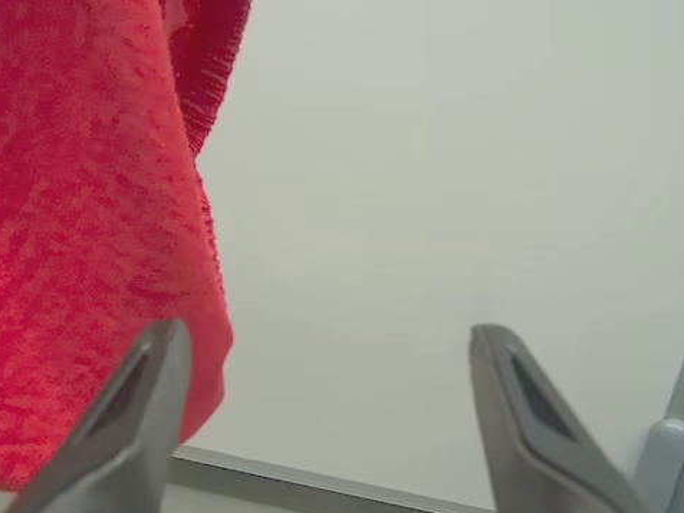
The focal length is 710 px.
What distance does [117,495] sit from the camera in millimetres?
81

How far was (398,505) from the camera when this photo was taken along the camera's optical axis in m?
0.795

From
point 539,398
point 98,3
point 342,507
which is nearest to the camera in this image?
point 539,398

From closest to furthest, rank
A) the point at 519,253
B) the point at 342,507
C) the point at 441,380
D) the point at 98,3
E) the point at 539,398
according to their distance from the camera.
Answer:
the point at 539,398 → the point at 98,3 → the point at 519,253 → the point at 441,380 → the point at 342,507

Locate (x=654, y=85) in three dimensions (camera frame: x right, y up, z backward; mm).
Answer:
(264, 144, -616)

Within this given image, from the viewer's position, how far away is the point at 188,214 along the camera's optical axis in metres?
0.151

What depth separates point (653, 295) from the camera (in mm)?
673

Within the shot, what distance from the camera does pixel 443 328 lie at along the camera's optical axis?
0.715 meters

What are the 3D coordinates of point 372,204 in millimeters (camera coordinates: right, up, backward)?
(30, 49, -686)

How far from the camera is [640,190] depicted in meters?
0.646

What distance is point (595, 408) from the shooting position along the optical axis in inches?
28.21

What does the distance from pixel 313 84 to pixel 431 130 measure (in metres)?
0.116

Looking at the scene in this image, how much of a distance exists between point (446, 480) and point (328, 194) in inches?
13.48

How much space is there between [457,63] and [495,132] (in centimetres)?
7.0

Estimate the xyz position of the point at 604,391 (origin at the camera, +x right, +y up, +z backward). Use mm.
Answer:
(260, -135, -711)

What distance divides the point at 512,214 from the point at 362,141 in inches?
6.10

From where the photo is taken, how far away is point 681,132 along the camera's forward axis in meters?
0.625

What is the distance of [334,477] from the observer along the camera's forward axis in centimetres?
79.8

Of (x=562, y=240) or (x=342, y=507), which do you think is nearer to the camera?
(x=562, y=240)

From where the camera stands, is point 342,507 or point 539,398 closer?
point 539,398

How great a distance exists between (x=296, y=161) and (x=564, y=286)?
0.923 ft

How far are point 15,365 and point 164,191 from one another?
2.04 inches

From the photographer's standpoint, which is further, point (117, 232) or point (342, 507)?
point (342, 507)
